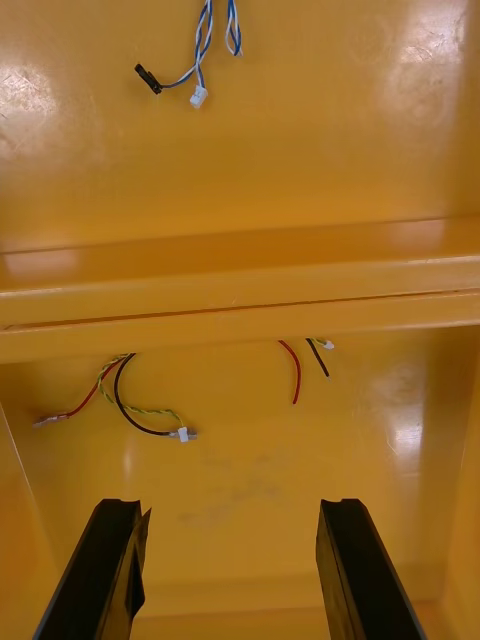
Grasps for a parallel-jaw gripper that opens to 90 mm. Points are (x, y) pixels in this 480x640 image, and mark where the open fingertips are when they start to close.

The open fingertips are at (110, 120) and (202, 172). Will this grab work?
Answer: No

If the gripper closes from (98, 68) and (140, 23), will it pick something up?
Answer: No

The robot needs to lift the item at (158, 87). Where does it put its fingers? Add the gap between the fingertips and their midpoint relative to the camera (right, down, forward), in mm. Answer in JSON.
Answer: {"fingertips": [[132, 104], [171, 59]], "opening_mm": 27, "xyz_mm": [-37, -111, 183]}

